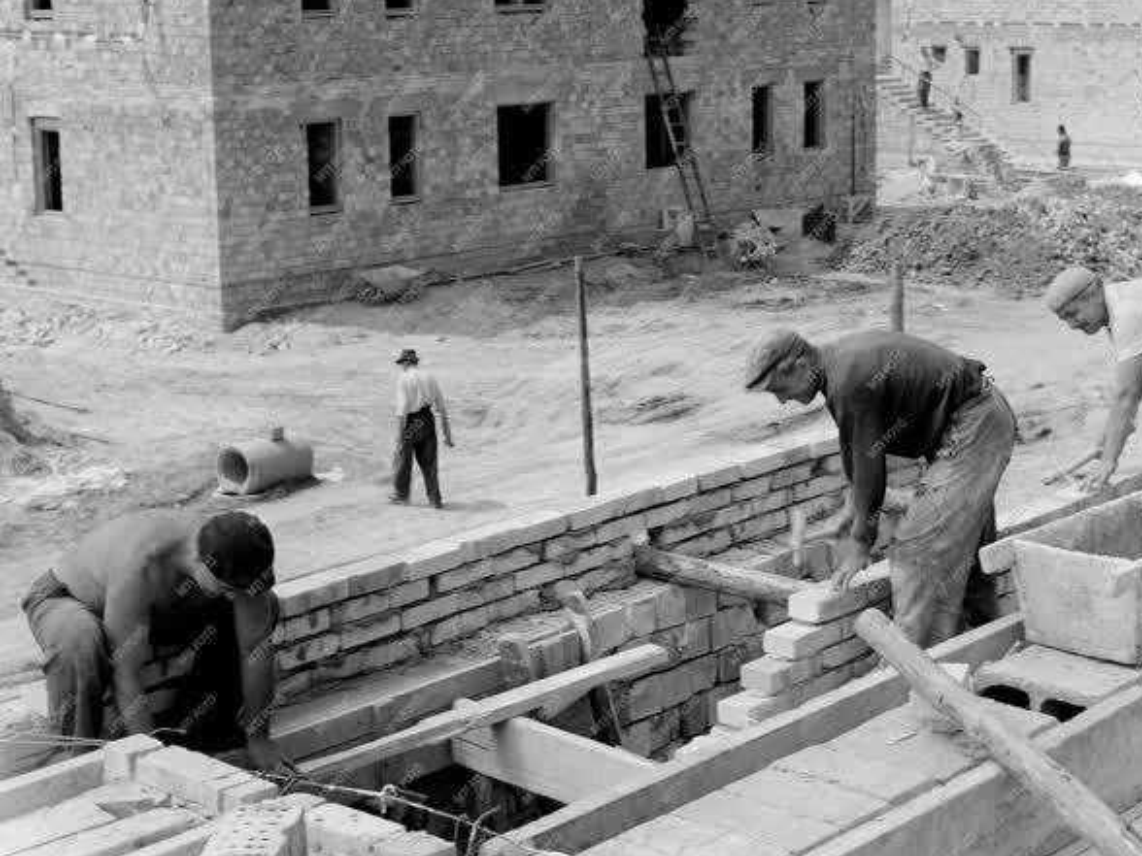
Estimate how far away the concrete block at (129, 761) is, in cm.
668.4
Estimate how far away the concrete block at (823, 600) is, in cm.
864.1
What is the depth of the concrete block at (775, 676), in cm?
849.2
